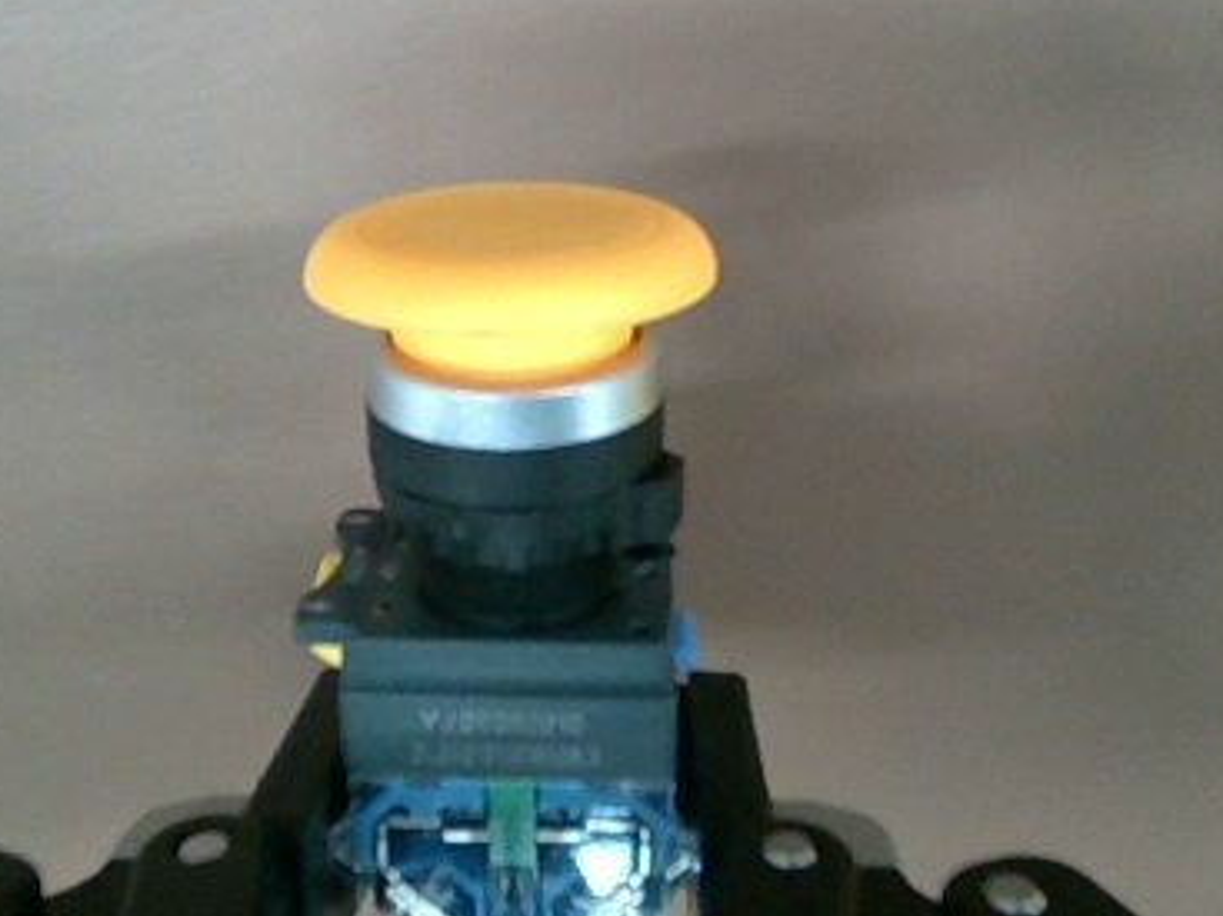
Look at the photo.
Operator: Quick one: depth of the yellow-orange cap at pixel 508,284?
1. 4.6 in
2. 2.3 in
3. 1.2 in
Robot: 1. 4.6 in
Operator: How long is the yellow-orange cap at pixel 508,284 in reality?
1. 5.1 in
2. 2.8 in
3. 9.5 in
4. 1.5 in
Robot: 4. 1.5 in
